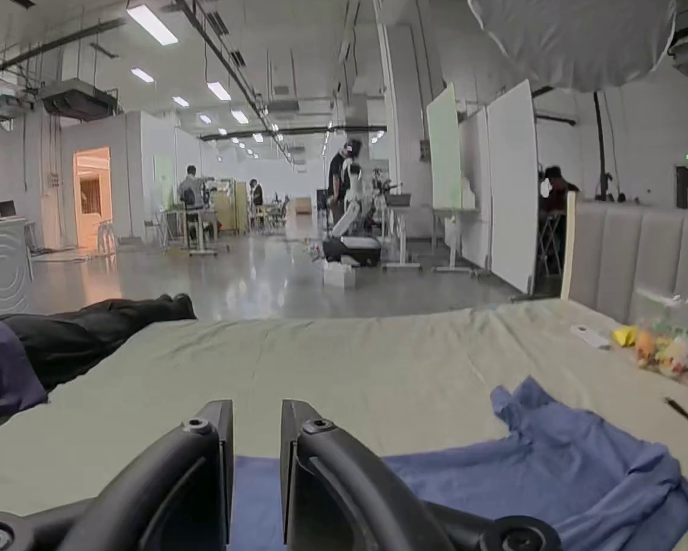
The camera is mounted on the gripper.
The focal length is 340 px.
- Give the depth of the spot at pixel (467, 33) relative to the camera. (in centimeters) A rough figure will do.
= 569
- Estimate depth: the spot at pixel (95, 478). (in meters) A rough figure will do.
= 0.34
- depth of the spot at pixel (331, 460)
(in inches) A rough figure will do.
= 3
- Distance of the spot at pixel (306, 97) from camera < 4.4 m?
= No
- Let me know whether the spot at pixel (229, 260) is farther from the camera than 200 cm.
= Yes
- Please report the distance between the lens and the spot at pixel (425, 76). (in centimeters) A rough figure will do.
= 548
